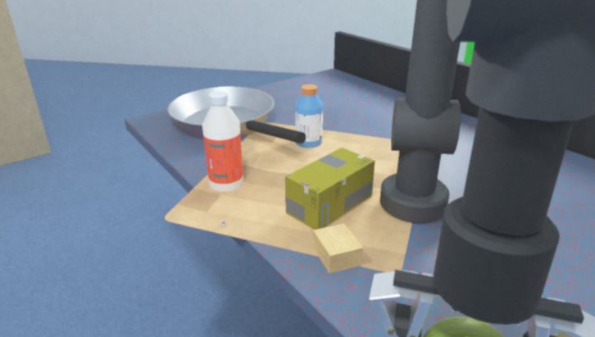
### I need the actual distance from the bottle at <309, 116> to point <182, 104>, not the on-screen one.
Somewhere around 34.5 centimeters.

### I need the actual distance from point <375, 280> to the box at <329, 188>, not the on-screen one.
Somewhere around 32.7 centimeters.

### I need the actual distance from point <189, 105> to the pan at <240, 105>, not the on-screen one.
Somewhere around 12.4 centimeters.

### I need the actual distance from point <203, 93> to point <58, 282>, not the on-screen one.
Somewhere around 83.9 centimeters.

